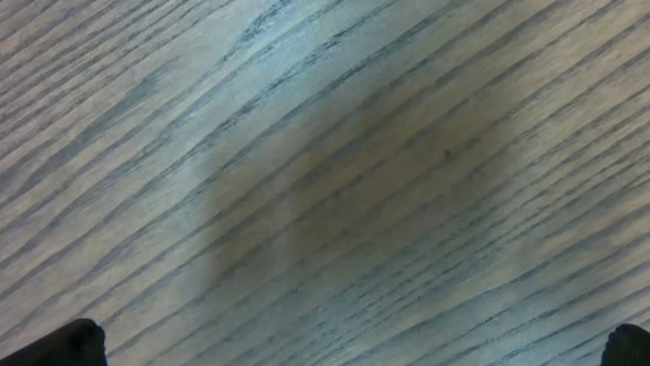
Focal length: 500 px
Operator: Give the 3D distance separating pixel (167, 362) and pixel (26, 233). Give it in inches. Digits only.
Robot: 2.6
Operator: camera to pixel (482, 268) distance pls
Give it in inches. Digits only.
Robot: 6.7
Operator: Estimate, in the real 3D scene, the distance from pixel (192, 297) to pixel (482, 268). Give it in inches. Digits only.
Robot: 4.0
Operator: Between pixel (618, 98) and pixel (387, 239), how far is it? Give it in inches. Digits only.
Robot: 3.6
Operator: what depth is pixel (167, 362) at
Give it in inches. Digits only.
Robot: 7.4
